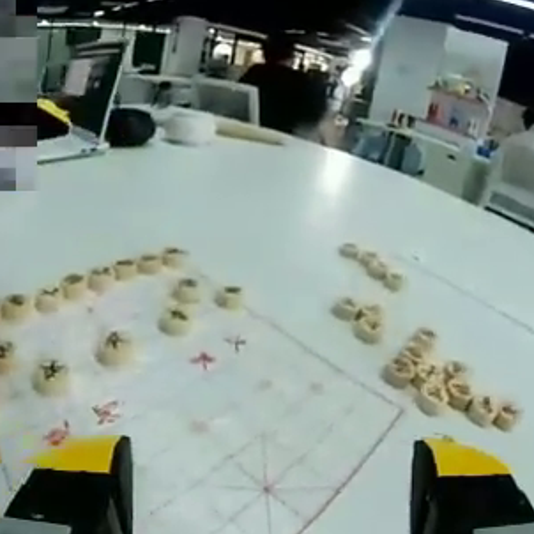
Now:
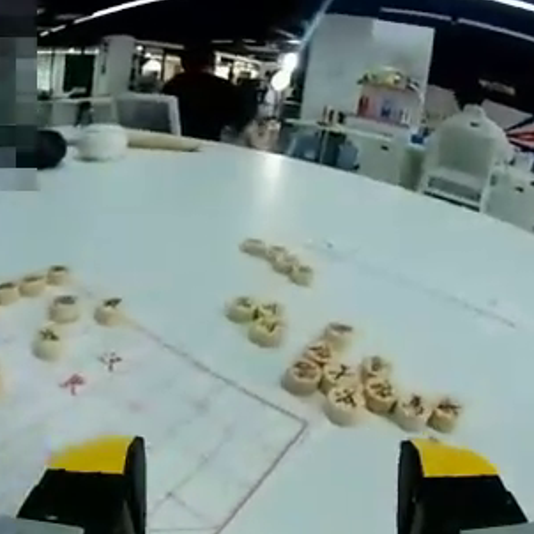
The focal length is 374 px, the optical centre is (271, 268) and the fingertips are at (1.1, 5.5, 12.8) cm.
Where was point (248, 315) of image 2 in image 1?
[352, 314]
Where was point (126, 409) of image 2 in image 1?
[254, 387]
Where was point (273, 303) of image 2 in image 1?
[374, 305]
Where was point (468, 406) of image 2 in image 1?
[525, 411]
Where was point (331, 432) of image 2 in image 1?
[421, 420]
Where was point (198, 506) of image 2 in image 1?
[320, 472]
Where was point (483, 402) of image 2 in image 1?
out of view
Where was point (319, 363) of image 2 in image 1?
[413, 361]
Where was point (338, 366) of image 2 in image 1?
[428, 366]
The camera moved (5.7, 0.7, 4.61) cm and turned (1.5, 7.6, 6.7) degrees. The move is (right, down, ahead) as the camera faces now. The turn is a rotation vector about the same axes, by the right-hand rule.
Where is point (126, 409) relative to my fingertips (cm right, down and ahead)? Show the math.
In image 1: (254, 387)
Lens distortion: too large to triangulate
Depth ≈ 21.4 cm
Right of the camera ≈ -9.3 cm
Down from the camera ≈ 9.0 cm
Offset = (right, down, depth) - fingertips = (-9.3, 9.0, 21.4) - (1.1, 5.5, 12.8) = (-10.4, 3.5, 8.6) cm
Between the fingers? no
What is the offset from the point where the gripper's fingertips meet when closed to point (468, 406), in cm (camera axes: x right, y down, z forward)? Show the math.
In image 1: (525, 411)
Lens distortion: too large to triangulate
Depth ≈ 25.0 cm
Right of the camera ≈ 15.6 cm
Down from the camera ≈ 10.9 cm
Offset = (right, down, depth) - fingertips = (15.6, 10.9, 25.0) - (1.1, 5.5, 12.8) = (14.5, 5.4, 12.2) cm
Between the fingers? no
